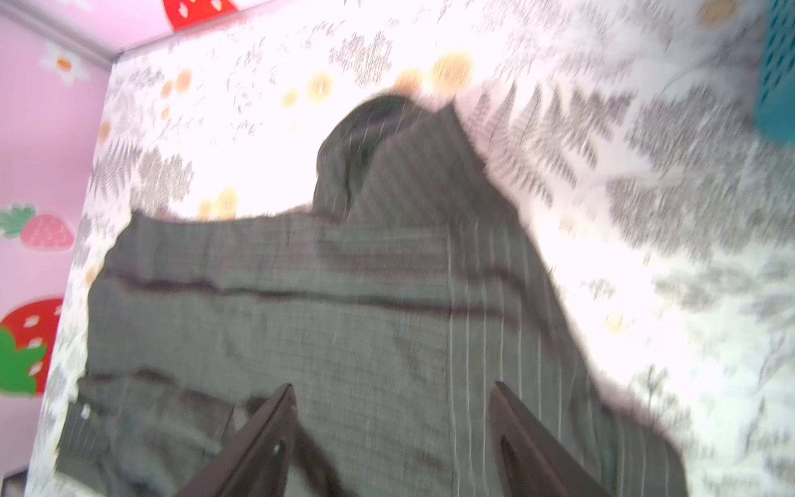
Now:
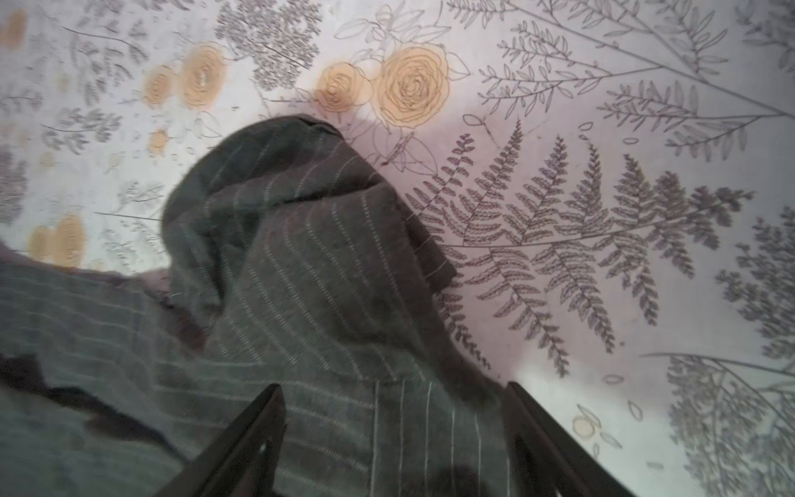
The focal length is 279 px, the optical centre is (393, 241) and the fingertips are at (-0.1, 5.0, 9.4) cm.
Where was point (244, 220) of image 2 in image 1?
[363, 152]
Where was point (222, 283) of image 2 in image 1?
[349, 190]
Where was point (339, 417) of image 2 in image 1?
[426, 245]
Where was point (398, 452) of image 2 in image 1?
[462, 257]
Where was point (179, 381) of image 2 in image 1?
[327, 248]
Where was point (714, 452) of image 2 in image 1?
[632, 227]
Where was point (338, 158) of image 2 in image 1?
[415, 112]
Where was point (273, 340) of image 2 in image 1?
[387, 207]
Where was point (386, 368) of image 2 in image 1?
[451, 215]
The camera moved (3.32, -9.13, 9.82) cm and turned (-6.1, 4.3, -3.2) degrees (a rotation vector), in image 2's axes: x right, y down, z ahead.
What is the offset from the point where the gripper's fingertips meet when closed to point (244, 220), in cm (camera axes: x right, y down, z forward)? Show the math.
Match in image 1: (363, 152)
Lens distortion: small, but non-square pixels can throw off triangulation
Depth ~ 13.2 cm
Right of the camera = (x - centre x) * depth / focal length = (244 - 393) * 13.2 / 279 = -7.0 cm
Down from the camera = (y - centre y) * depth / focal length = (220 - 241) * 13.2 / 279 = -1.0 cm
From the fingertips = (right, down, depth) - fingertips = (-7.0, -1.0, 13.2) - (-0.1, 5.0, 9.4) = (-6.9, -6.0, 3.8) cm
Between the fingers? no
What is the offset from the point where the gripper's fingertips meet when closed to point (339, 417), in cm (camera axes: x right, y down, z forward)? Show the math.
Match in image 1: (426, 245)
Lens distortion: small
Corrected for the turn = (426, 245) rotated by (6.1, -4.3, 3.2) degrees = (406, 217)
Parallax in y = 217 - 417 = -200 px
Pixels from centre = 217 - 241 = -24 px
Depth = (focal length * move down - pixels from centre * move ahead) / parallax = (279 * (-9.13) - (-24) * 9.82) / (-200) = (-2547.27 - (-235.68)) / (-200) = -2311.59 / (-200) = 11.6 cm
Right of the camera ~ -2.2 cm
Down from the camera ~ 6.9 cm
From the fingertips = (right, down, depth) - fingertips = (-2.2, 6.9, 11.6) - (-0.1, 5.0, 9.4) = (-2.1, 1.9, 2.2) cm
Between the fingers? no
